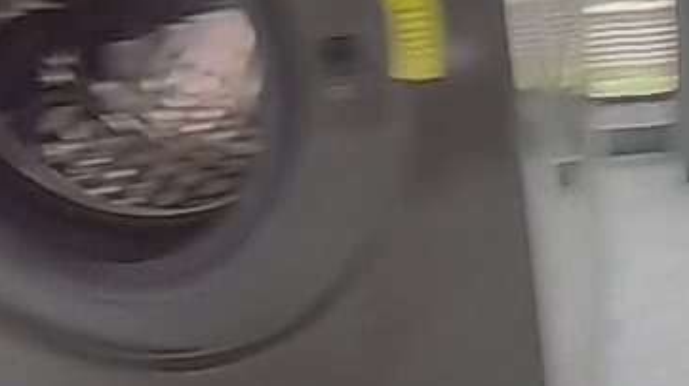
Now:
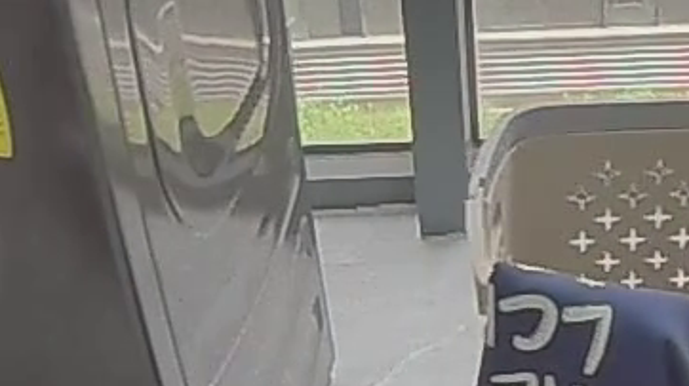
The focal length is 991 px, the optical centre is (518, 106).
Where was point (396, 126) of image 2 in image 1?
[638, 78]
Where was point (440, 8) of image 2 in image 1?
out of view
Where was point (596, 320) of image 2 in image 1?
out of view
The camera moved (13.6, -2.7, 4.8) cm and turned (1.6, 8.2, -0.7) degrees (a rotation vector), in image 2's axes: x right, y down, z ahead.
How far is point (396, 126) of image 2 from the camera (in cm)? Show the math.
Same point in image 1: (638, 78)
Lens distortion: small
Corrected for the turn = (638, 78) rotated by (-1.6, -8.2, 0.7) degrees = (496, 106)
Parallax in x = 496 − 396 = 100 px
Pixels from centre = 496 − 518 = -22 px
Depth = (focal length × move right − pixels from centre × move ahead) / parallax = (991 × 13.6 − (-22) × 4.8) / 100 = (13477.6 − (-105.6)) / 100 = 13583.2 / 100 = 135.8 cm
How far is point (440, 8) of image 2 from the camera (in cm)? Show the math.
Same point in image 1: out of view, so can't triangulate
Estimated depth ≈ 112.3 cm
